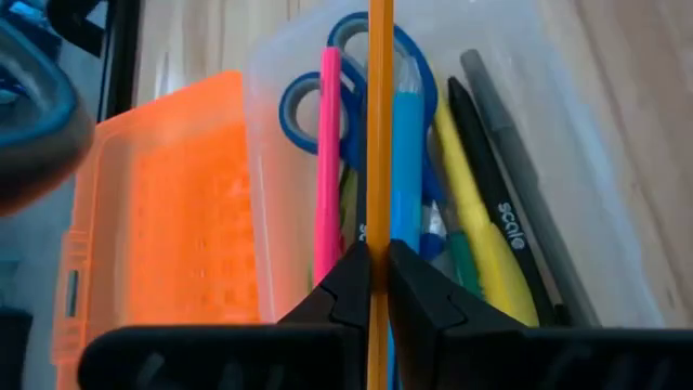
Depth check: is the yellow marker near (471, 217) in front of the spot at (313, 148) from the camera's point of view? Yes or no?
yes
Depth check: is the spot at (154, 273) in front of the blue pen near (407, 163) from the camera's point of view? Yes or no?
no
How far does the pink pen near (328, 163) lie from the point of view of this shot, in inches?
Around 6.1 in.
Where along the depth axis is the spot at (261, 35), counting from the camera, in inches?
Depth: 9.6 in.
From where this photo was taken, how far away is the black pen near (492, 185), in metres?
Close to 0.135 m.
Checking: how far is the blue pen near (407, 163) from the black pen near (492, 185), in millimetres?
Straight line: 34 mm.
